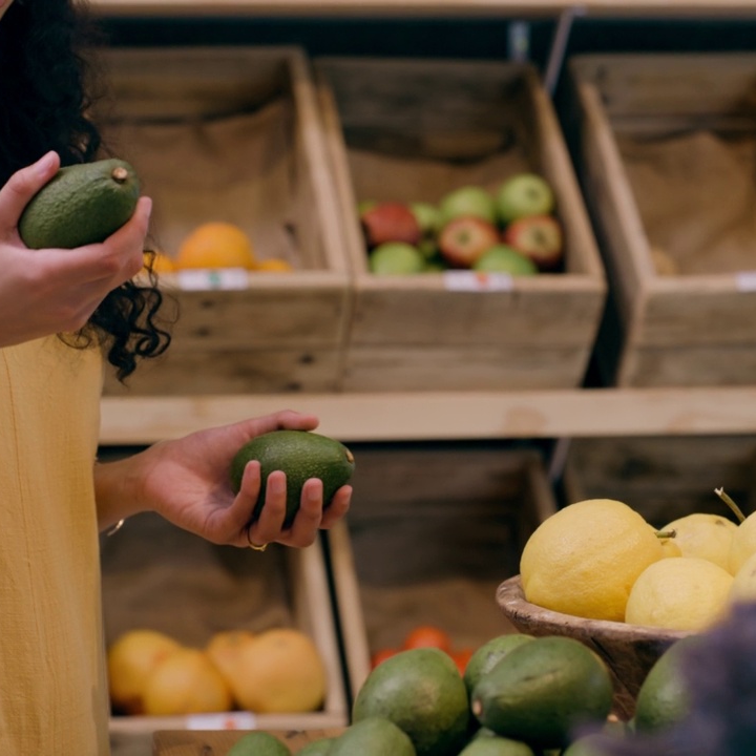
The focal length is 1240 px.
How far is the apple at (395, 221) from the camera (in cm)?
246.5
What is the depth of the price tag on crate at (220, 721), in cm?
202.5
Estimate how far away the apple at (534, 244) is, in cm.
240.8
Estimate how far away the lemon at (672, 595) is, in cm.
90.1
